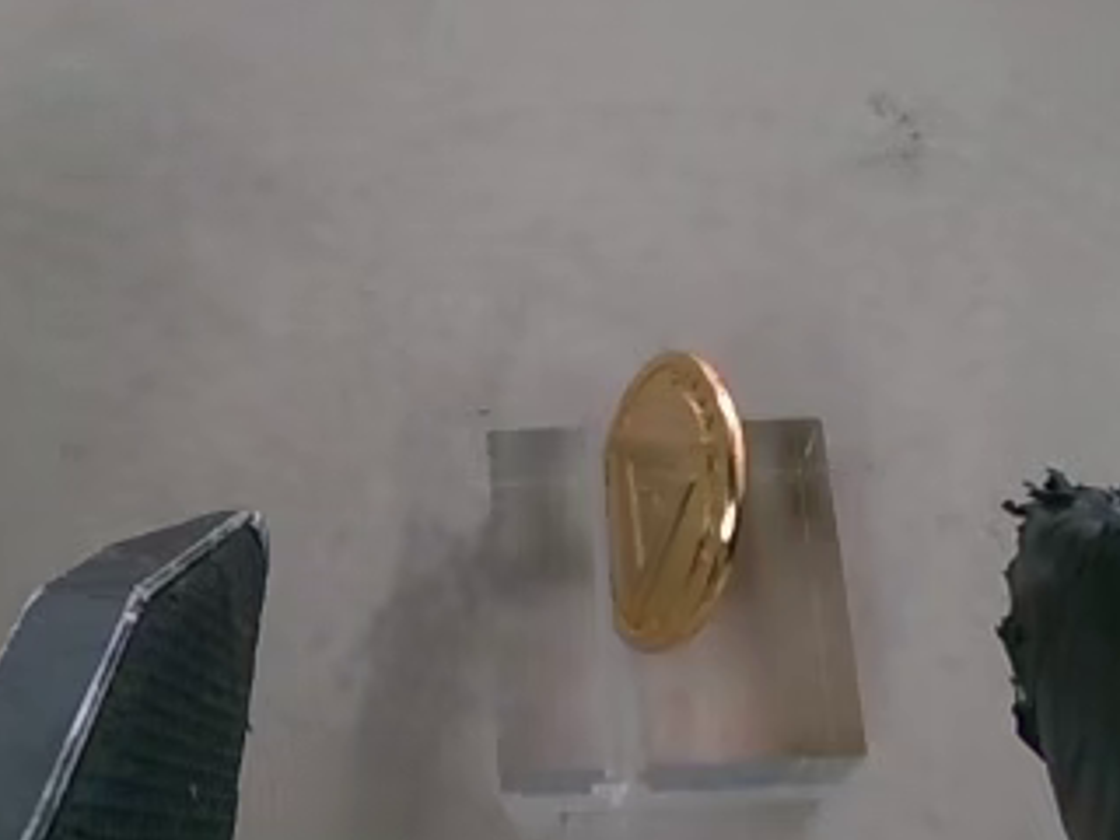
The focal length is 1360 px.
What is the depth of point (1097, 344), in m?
0.147
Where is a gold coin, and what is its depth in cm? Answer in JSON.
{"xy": [673, 439], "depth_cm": 12.5}
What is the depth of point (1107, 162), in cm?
15.8
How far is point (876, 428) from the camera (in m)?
0.141
